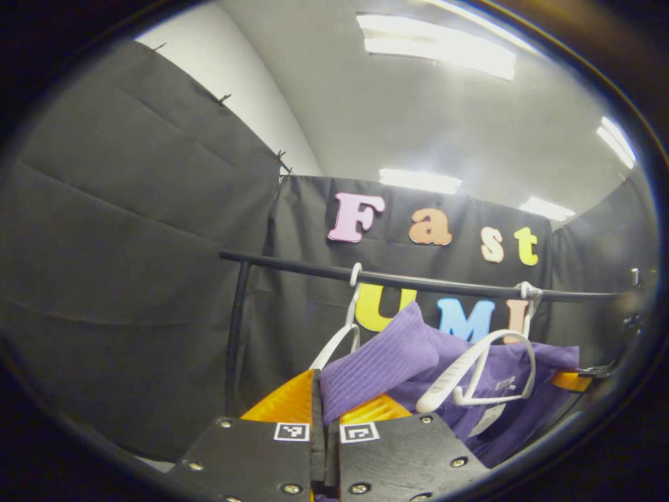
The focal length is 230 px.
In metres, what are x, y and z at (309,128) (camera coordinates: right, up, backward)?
(-0.286, 1.771, -2.430)

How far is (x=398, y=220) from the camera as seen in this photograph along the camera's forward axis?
1.218 m

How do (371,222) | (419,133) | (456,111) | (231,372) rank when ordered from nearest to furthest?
(231,372) → (371,222) → (456,111) → (419,133)

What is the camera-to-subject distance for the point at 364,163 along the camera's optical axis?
305.6 centimetres

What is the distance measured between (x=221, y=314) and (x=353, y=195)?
3.369 ft

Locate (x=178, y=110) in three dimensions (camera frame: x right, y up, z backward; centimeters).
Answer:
(-61.1, 65.2, -54.5)

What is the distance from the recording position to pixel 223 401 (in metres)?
0.731

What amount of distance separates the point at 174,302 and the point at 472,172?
11.543ft

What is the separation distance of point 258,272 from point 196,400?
2.580 feet

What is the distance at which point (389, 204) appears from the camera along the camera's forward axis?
49.91 inches

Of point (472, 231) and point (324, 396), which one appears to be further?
point (472, 231)

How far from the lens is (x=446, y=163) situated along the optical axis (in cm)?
256.8

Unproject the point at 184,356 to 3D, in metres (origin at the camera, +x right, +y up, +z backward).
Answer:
(-0.586, -0.477, -0.637)

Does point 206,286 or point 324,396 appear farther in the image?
point 206,286

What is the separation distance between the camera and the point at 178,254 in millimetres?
663

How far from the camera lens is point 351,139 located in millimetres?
2547

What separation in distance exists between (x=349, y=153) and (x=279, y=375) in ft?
9.966

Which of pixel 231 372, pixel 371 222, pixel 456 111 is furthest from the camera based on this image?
pixel 456 111

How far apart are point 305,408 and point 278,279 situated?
0.994 m

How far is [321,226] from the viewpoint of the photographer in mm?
1223

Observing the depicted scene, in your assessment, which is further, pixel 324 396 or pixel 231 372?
pixel 231 372

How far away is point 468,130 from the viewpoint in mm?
1811

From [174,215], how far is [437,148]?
2.863 m
